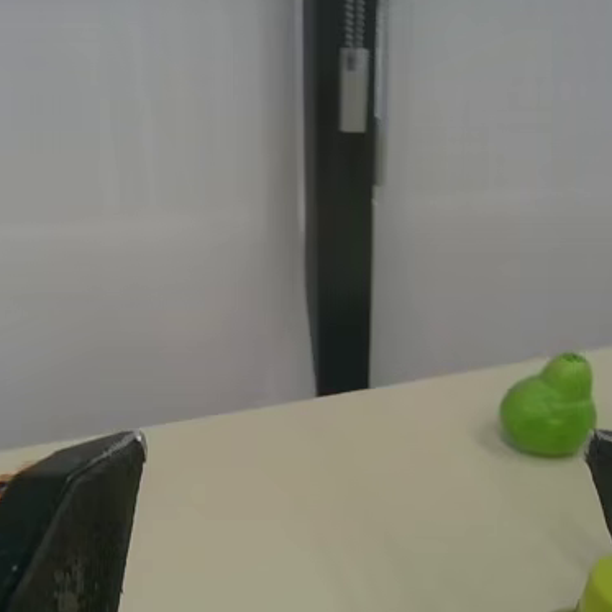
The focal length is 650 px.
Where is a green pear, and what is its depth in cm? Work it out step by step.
Position in the image: (548, 414)
Endpoints: (501, 411), (591, 402)
Span in pixels = sqrt((591 - 501)**2 + (411 - 402)**2) = 90 px
Physical span ~ 7.0 cm
Distance = focal length * physical span / span in pixels = 650 * 7.0 / 90 = 50.6 cm
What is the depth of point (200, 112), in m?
0.63
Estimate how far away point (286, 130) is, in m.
0.66
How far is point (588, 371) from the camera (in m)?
0.52
